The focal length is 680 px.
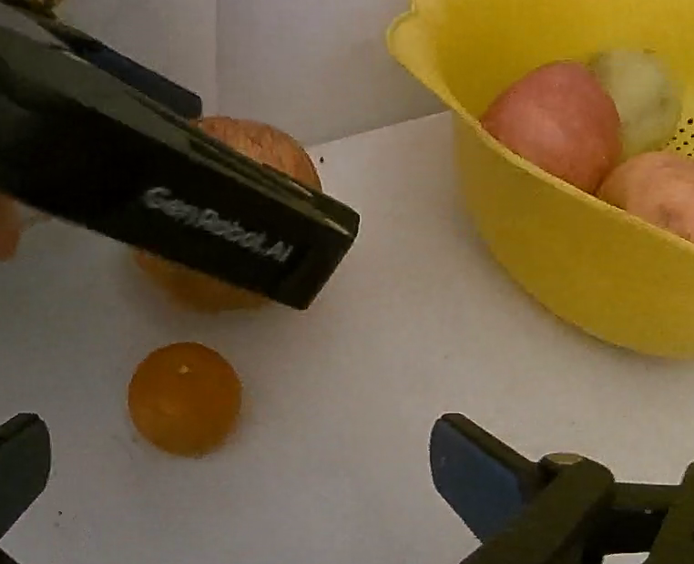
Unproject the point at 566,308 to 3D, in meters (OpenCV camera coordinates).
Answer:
(0.066, 0.008, 0.197)

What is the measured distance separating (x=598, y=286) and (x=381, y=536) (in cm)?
8.8

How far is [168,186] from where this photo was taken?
3.93 inches

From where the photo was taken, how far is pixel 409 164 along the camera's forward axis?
249 millimetres

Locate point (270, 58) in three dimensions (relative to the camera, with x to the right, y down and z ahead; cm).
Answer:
(-3.0, -9.2, 27.2)

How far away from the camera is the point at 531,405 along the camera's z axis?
7.22 inches

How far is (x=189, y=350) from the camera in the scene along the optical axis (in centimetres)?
17.4

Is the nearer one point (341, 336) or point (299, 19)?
point (341, 336)

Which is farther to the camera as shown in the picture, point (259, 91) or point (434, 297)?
point (259, 91)

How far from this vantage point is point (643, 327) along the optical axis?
18.3 centimetres

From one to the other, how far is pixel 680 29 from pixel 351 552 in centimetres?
24.8

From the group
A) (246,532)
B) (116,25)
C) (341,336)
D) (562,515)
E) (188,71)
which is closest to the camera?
(562,515)

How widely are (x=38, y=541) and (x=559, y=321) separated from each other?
16.0 cm

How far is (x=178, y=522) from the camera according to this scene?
6.06 inches

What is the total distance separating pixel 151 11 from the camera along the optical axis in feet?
0.756

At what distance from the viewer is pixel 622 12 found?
0.870ft

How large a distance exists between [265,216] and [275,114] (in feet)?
0.539

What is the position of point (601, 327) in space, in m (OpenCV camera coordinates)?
(0.076, 0.014, 0.192)

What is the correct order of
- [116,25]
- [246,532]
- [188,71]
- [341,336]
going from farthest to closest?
[188,71]
[116,25]
[341,336]
[246,532]

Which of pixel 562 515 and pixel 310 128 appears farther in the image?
pixel 310 128

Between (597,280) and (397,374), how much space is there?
2.41 inches

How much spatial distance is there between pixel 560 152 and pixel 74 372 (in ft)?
0.525

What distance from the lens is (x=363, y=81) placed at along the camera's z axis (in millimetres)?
286
